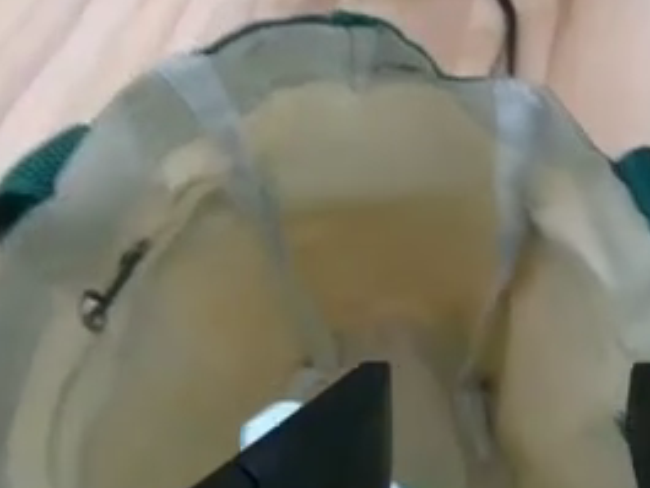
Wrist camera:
> the camera and point (101, 50) more than 0.2m apart?
yep
> what depth is point (214, 20) at
Estimated at 0.442m.
> From this vantage point, how far off is point (55, 217)?
The depth is 0.176m.
> Is point (190, 236) further away from the camera than point (60, 383)?
yep
